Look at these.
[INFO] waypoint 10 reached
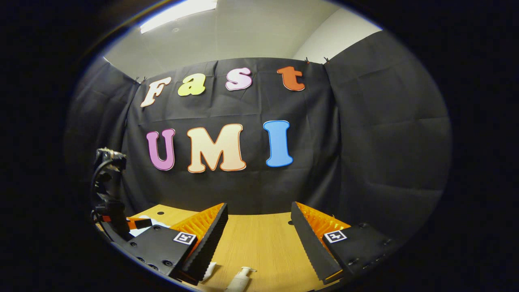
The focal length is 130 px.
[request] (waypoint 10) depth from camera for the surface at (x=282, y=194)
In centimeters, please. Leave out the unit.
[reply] 80.0
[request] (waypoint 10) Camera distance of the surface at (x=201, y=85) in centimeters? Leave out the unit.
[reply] 85.3
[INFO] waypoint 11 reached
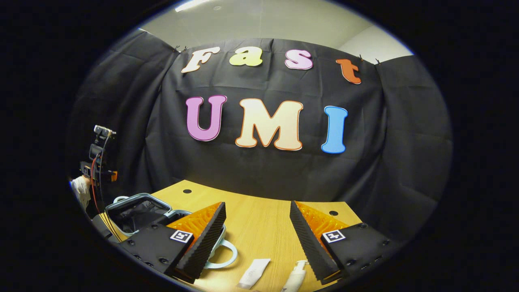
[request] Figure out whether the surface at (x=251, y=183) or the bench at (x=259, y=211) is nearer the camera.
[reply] bench at (x=259, y=211)
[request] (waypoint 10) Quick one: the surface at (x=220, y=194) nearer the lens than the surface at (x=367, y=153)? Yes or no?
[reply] no
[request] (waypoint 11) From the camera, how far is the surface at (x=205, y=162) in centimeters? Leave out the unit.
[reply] 81.1
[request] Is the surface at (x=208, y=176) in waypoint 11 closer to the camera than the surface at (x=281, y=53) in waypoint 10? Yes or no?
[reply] yes
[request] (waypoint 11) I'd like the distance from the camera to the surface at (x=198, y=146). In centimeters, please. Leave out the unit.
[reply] 80.4
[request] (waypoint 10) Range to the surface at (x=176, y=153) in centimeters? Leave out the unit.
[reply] 77.4
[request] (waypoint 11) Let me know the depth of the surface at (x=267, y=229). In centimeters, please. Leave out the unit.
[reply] 44.3
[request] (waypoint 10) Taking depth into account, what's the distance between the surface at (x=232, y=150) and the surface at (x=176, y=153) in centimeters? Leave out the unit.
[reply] 40.3
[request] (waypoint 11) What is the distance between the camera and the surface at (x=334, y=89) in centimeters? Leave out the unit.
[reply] 68.3
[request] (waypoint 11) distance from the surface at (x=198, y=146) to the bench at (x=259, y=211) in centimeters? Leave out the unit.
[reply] 59.2
